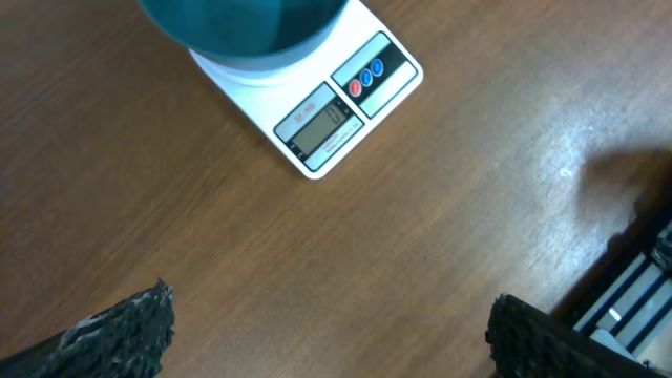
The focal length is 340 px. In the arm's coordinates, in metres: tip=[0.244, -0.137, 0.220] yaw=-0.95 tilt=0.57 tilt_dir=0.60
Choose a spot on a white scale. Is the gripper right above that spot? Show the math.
White scale: pixel (316, 103)
Where the gripper would land: (332, 251)
Offset right in the picture ~ -0.016 m
Offset up in the picture ~ 0.137 m
Picture right, in the arm's axes = (cos(yaw), sin(yaw)) = (cos(-0.95), sin(-0.95)) = (0.582, -0.813)
Picture up, in the arm's axes = (-sin(yaw), cos(yaw)) = (0.813, 0.582)
Move = offset right * picture right + offset up * picture up = -0.016 * (0.582, -0.813) + 0.137 * (0.813, 0.582) = (0.102, 0.093) m
Target = tip + move = (0.244, -0.137) + (0.102, 0.093) = (0.346, -0.044) m
Length of the move = sqrt(0.102**2 + 0.093**2) = 0.138 m
Lined up (within 0.02 m)? 0.138 >= 0.02, so no
